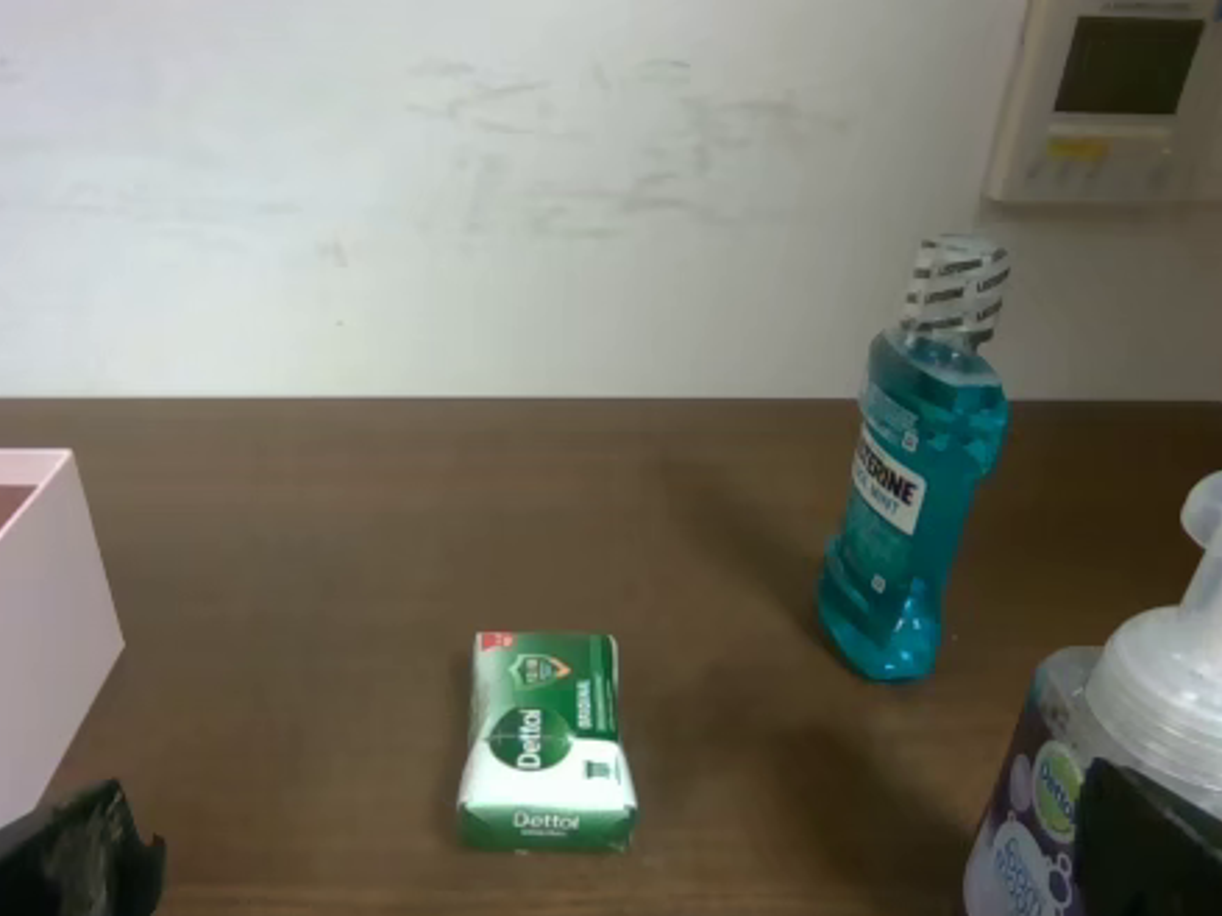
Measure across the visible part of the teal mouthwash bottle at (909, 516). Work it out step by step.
True span: about 17.7 cm
Edges: (875, 679), (969, 238)
Span in the image = sqrt((969 - 875)^2 + (679 - 238)^2) = 451 px
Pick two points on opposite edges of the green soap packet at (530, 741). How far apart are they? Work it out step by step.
True span: about 4.9 cm
Edges: (471, 741), (619, 741)
Span in the image = 619 - 471 = 148 px
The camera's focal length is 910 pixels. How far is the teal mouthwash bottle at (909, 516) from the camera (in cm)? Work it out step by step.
Distance from the camera = focal length * true span / span in the image = 910 * 17.7 / 451 = 35.7 cm
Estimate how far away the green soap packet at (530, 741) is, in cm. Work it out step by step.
Distance from the camera = focal length * true span / span in the image = 910 * 4.9 / 148 = 30.1 cm
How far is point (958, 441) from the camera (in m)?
0.330
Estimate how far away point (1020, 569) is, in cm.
46.4
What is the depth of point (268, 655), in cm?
38.0
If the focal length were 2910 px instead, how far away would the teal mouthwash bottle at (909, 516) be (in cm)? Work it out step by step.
Distance from the camera = focal length * true span / span in the image = 2910 * 17.7 / 451 = 114.2 cm
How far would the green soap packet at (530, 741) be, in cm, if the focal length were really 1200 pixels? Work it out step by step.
Distance from the camera = focal length * true span / span in the image = 1200 * 4.9 / 148 = 39.7 cm
